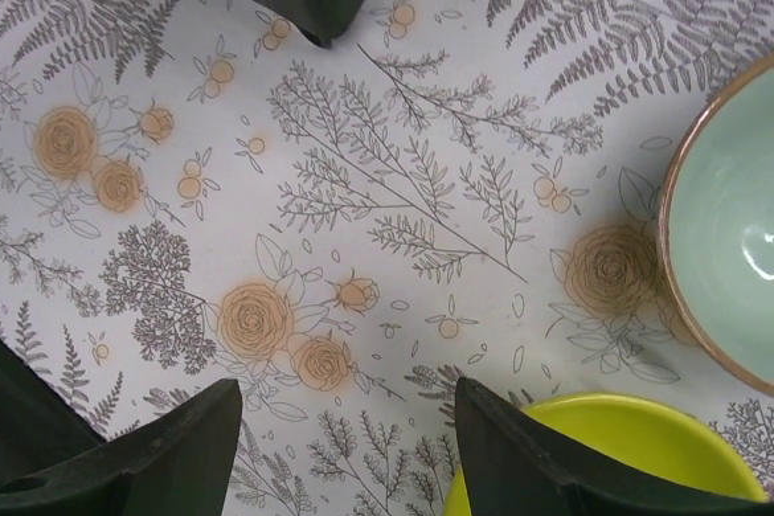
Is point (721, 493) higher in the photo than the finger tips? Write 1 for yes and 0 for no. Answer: 0.
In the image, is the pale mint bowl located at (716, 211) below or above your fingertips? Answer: In the image, the pale mint bowl located at (716, 211) is above the fingertips.
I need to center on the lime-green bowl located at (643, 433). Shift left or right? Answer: The lime-green bowl located at (643, 433) is positioned to the gripper's right.
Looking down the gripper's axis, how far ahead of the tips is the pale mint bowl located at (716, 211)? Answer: The fingertips would come level with the pale mint bowl located at (716, 211) after a forward move of 3.3 in.
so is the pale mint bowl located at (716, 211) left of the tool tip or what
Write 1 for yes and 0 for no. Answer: 0
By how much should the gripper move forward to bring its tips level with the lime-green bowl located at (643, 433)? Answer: Measured along the approach axis, the fingertips are short of the lime-green bowl located at (643, 433) by 0.6 in.
